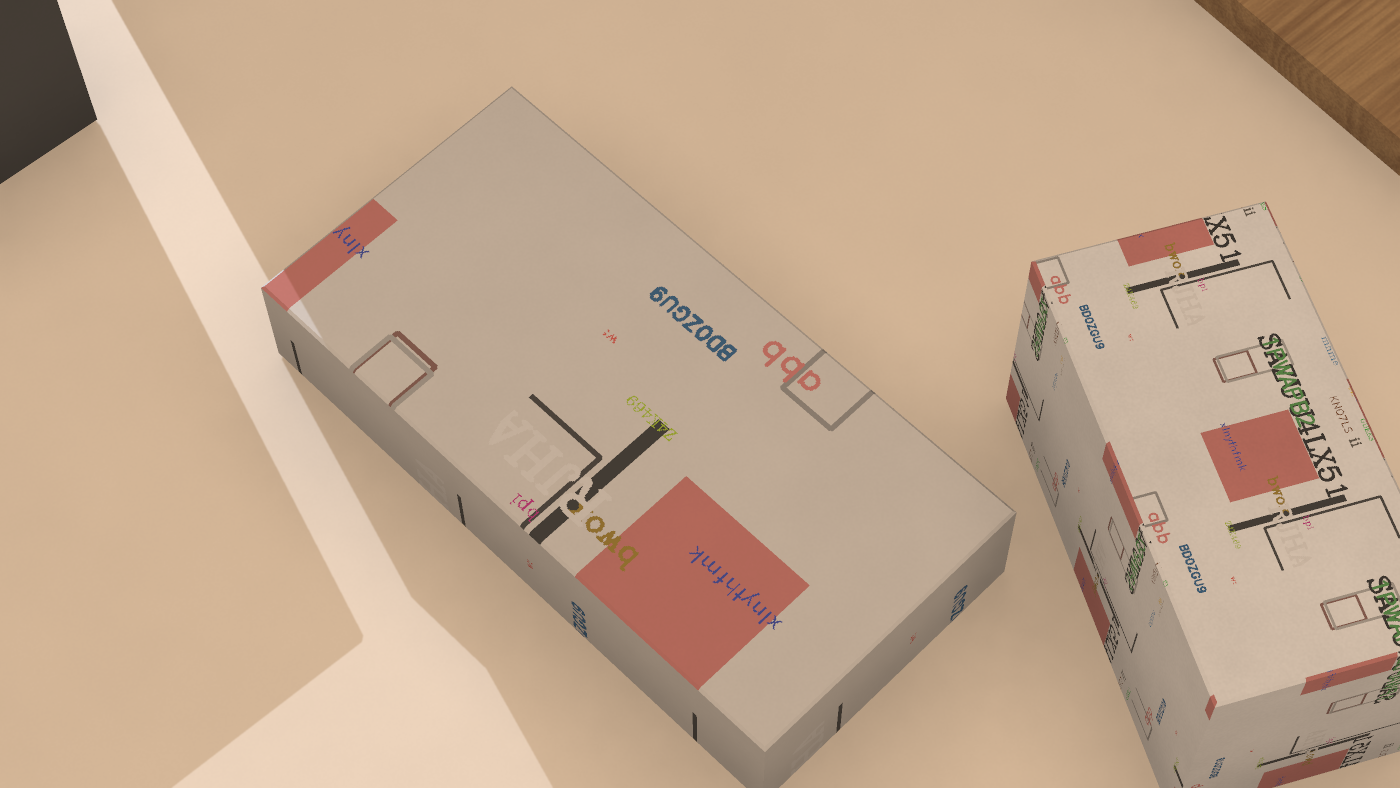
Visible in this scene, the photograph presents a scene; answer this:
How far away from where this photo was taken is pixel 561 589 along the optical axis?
0.719 metres

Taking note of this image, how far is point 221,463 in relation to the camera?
0.758 m

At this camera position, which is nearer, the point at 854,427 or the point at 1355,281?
the point at 854,427

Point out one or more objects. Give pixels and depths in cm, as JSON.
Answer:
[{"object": "box", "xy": [640, 437], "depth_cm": 72.1}]

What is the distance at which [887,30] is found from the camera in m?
0.827

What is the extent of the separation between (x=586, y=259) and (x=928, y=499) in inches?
4.45

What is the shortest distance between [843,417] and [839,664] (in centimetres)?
6.9

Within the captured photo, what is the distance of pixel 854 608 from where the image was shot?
697 mm

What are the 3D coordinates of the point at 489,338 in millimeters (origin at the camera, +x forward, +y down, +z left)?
(735, -14, 55)

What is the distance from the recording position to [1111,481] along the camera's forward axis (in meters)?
0.683

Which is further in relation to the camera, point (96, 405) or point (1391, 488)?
point (96, 405)

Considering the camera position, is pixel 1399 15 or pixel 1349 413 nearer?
pixel 1349 413

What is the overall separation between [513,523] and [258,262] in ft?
0.423

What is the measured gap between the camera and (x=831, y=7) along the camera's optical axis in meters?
0.831

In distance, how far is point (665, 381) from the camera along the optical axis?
72.8 centimetres

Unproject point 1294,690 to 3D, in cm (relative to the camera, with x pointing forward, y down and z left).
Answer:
(65.1, 6.9, -13.7)

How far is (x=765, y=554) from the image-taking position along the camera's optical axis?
27.73 inches

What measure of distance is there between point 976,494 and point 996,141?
5.41 inches
